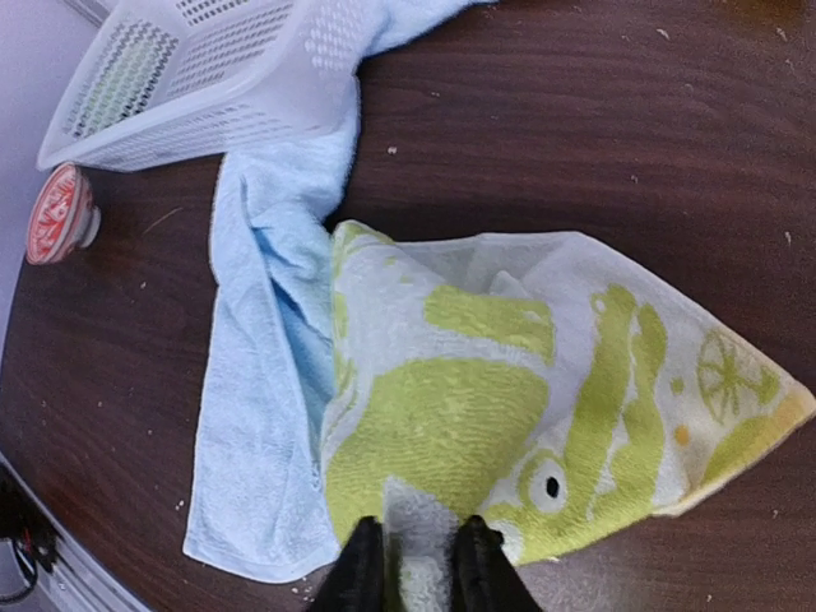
Would cropping away the right half of this picture keep the part of the blue towel at (262, 421) in view?
=> yes
Should a rope on the blue towel at (262, 421) be pulled leftwards to centre it in the frame?
=> no
